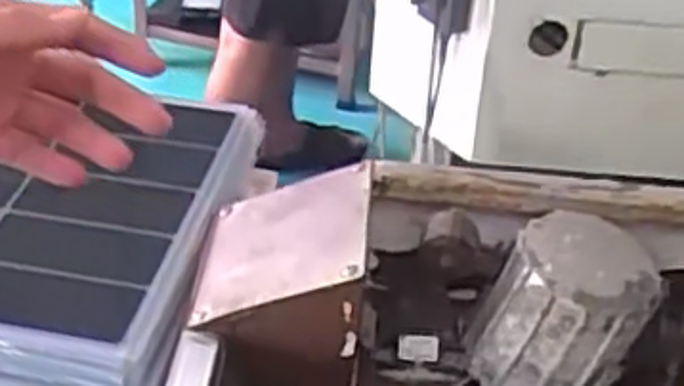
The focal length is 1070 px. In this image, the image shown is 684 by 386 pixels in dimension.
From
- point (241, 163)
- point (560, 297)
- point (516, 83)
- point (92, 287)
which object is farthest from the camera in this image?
point (516, 83)

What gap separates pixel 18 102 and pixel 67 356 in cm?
24.8

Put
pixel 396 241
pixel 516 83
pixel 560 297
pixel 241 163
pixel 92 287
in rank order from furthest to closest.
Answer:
pixel 516 83 > pixel 241 163 > pixel 396 241 > pixel 92 287 > pixel 560 297

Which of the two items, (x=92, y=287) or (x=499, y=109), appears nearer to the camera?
(x=92, y=287)

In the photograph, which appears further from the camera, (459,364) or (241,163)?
(241,163)

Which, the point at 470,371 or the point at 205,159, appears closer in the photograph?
the point at 470,371

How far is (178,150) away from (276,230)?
0.14 meters

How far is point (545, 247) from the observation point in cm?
73.3

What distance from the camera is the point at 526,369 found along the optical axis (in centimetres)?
73.6

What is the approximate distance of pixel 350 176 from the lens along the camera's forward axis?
31.27 inches

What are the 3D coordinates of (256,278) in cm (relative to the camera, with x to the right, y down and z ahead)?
(-6.0, 6.0, 75.1)

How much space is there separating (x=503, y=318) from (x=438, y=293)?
47 mm

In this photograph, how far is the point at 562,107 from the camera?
144.6 centimetres

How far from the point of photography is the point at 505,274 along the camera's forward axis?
73.1 centimetres

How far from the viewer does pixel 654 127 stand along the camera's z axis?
1.43 meters

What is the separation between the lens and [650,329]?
2.398 feet

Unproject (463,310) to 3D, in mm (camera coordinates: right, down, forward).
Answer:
(95, 92, 844)

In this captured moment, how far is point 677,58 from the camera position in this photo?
1.36 meters

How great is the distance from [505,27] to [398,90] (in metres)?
0.26

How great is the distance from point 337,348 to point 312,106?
2.01 meters

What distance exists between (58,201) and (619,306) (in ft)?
1.38

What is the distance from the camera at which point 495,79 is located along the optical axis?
4.792 ft

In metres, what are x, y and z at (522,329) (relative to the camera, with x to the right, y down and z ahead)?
(0.122, 0.093, 0.731)
